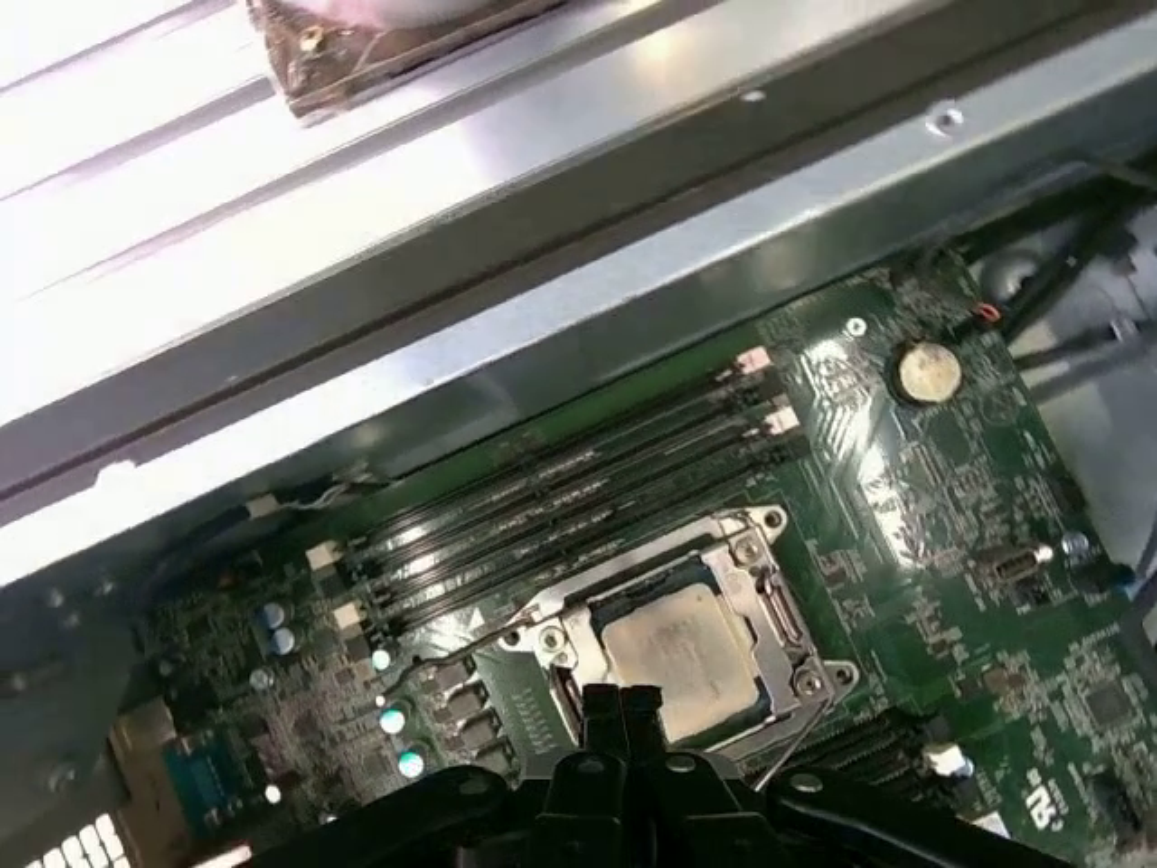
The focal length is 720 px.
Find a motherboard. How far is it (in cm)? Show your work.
Pixel: (814, 525)
Edge pixels: (262, 545), (1106, 562)
Apparent span = √((1106 − 262)² + (562 − 545)²) = 844 px
Physical span ≈ 27.9 cm
Distance = focal length × physical span ÷ apparent span = 720 × 27.9 ÷ 844 = 23.8 cm
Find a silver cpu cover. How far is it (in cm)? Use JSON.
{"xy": [693, 613], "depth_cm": 22.7}
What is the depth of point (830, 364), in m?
0.24
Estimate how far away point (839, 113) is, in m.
0.09
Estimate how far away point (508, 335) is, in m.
0.09
